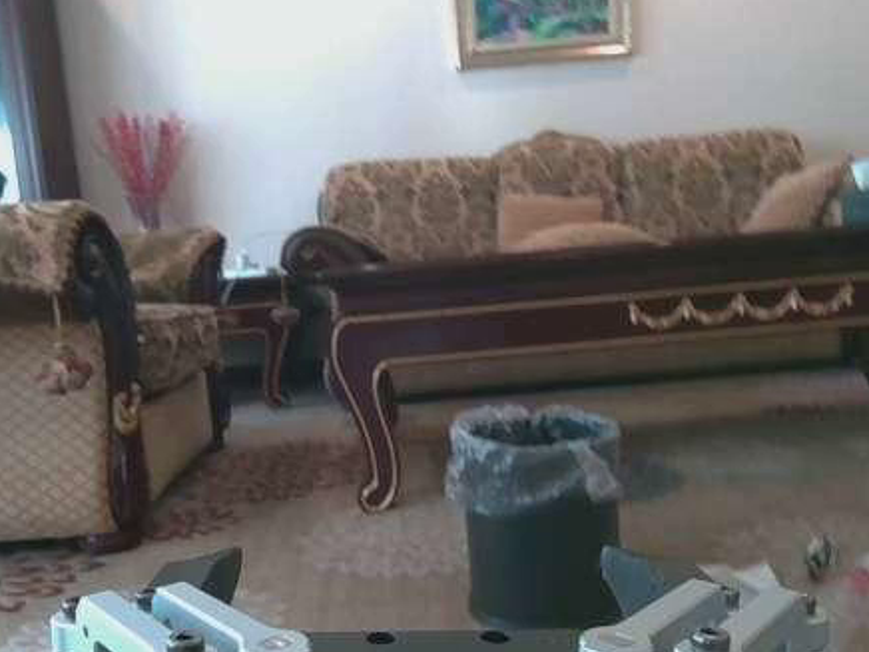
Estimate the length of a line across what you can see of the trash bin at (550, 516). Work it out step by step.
Physical size ≈ 19.9 cm
Edge pixels: (465, 516), (616, 516)
Size in pixels = 616 − 465 = 151 px
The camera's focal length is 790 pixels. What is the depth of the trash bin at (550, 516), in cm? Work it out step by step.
Depth = focal length × physical size / size in pixels = 790 × 19.9 / 151 = 104.1 cm
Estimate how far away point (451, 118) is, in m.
3.577
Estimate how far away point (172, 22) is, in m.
3.526
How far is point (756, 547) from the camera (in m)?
1.282
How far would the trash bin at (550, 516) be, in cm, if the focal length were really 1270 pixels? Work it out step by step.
Depth = focal length × physical size / size in pixels = 1270 × 19.9 / 151 = 167.4 cm
